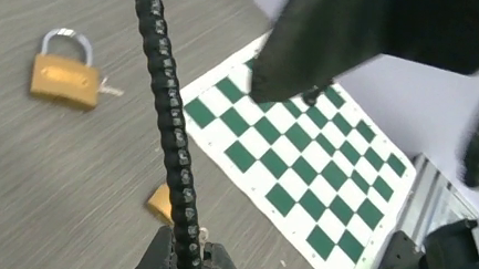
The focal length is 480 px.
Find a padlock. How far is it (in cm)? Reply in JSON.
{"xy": [65, 79], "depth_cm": 49.8}
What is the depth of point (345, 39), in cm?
15.7
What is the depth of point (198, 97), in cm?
61.3
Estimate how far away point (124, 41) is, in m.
0.592
